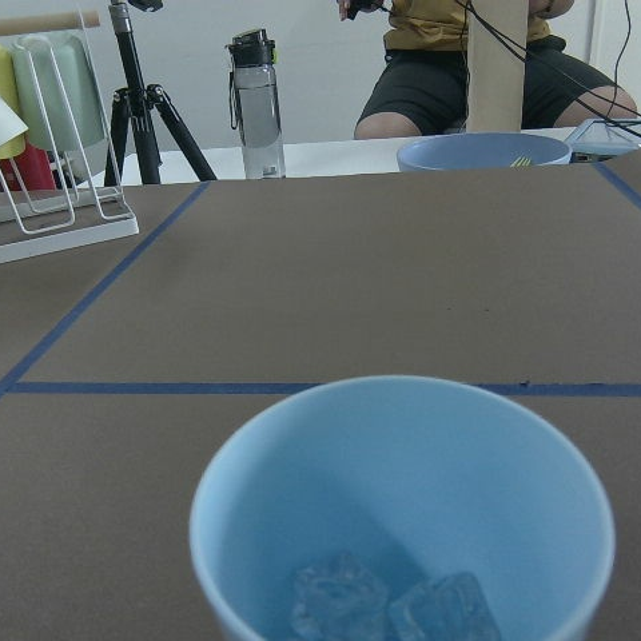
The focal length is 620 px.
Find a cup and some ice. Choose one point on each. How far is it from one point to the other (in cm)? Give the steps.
Cup: pixel (433, 480), depth ≈ 15.6 cm
Ice: pixel (445, 608), depth ≈ 15.5 cm
Difference across the image ≈ 3.2 cm
Depth difference = 15.6 - 15.5 = 0.1 cm
Total distance = √(difference across the image² + depth difference²) = √(3.2² + 0.1²) = 3.2 cm
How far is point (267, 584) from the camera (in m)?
0.149
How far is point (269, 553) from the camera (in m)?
0.149
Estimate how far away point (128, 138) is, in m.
0.853
